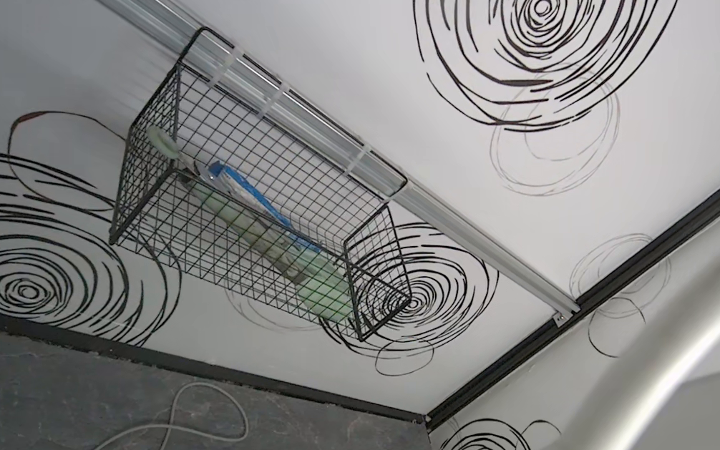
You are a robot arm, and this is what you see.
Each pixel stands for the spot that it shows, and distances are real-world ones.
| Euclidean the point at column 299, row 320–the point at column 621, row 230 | 0.587m |
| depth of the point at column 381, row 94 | 0.584m |
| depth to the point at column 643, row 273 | 0.845m |
